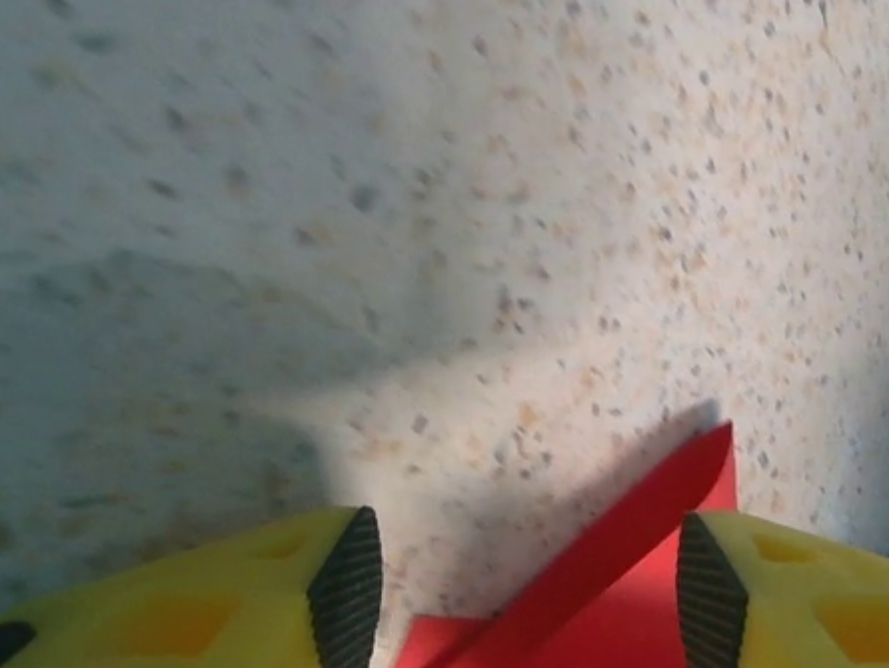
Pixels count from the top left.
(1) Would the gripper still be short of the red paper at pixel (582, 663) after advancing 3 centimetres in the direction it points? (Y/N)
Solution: N
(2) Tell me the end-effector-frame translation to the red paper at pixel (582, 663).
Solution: right by 0.9 centimetres / down by 4.2 centimetres / forward by 1.4 centimetres
